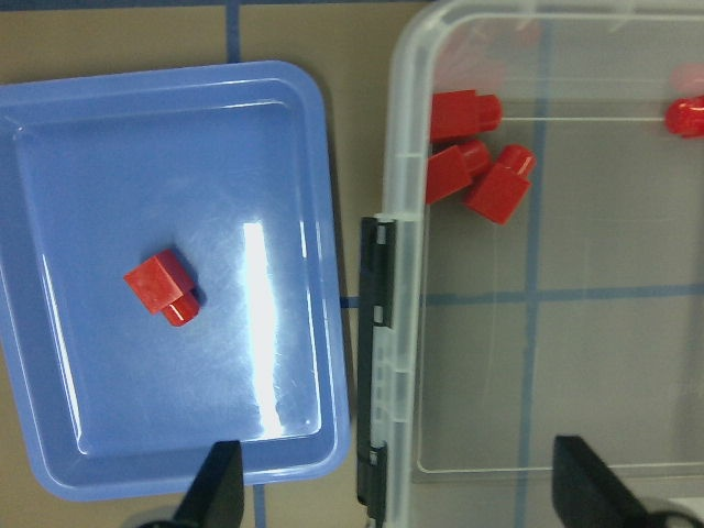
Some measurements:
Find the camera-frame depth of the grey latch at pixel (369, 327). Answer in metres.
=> 0.271 metres.
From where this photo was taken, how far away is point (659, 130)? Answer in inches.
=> 16.0 inches.
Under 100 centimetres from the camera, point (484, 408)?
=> Yes.
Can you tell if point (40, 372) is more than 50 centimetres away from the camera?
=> No.
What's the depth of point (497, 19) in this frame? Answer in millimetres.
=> 230 millimetres.
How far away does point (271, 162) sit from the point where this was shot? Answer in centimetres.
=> 40.2 centimetres.
